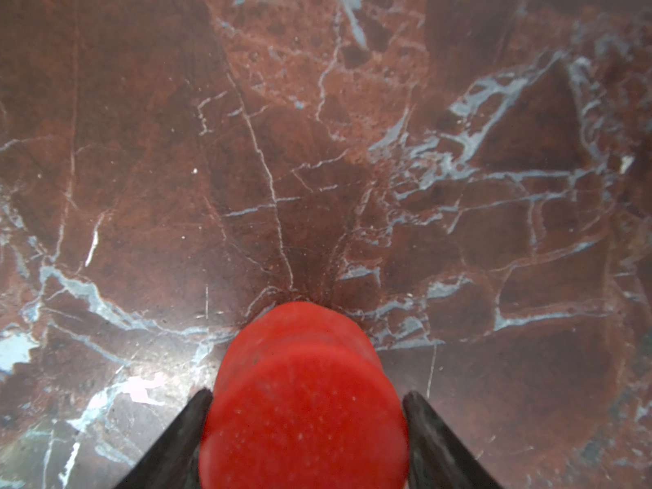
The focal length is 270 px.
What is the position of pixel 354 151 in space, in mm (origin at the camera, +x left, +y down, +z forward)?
(-10, -33, 106)

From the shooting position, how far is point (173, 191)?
99mm

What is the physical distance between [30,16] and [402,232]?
15.2cm

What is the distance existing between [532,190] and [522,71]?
0.04 meters

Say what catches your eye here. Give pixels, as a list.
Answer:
- red cap (300,359)

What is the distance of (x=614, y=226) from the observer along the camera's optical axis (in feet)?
0.40

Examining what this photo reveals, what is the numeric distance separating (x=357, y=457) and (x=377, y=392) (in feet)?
0.05

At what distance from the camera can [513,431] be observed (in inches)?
4.98

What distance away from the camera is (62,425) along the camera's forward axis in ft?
0.34

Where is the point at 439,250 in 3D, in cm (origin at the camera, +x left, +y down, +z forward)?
(-4.5, 0.2, 11.4)

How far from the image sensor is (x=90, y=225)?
9.7cm

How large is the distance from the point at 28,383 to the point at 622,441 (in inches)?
10.03

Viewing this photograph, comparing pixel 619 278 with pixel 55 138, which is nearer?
pixel 55 138

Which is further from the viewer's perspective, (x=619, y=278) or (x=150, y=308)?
(x=619, y=278)

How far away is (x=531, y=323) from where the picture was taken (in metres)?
0.12

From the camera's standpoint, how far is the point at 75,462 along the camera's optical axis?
0.11 m

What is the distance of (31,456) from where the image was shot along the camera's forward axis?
0.10m
